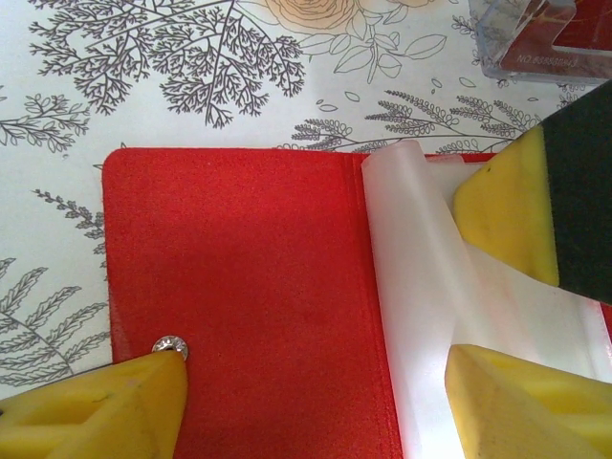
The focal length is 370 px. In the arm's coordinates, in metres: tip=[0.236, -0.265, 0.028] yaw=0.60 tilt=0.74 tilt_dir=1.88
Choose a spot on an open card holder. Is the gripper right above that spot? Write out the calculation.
Open card holder: pixel (249, 288)
Going straight down, the gripper lands at: (307, 362)
Error right in the image: about -0.016 m
Error up in the image: about 0.021 m
Image right, in the arm's axes = (cos(yaw), sin(yaw)) = (cos(0.60), sin(0.60)) = (0.825, 0.565)
Image up, in the arm's axes = (-sin(yaw), cos(yaw)) = (-0.565, 0.825)
Move = error right * image right + error up * image up = -0.016 * (0.825, 0.565) + 0.021 * (-0.565, 0.825) = (-0.025, 0.008) m
Target = tip + move = (0.236, -0.265) + (-0.025, 0.008) = (0.211, -0.257) m
Distance to move = sqrt((-0.025)^2 + 0.008^2) = 0.026 m
Lined up (within 0.02 m)? 0.026 >= 0.02, so no
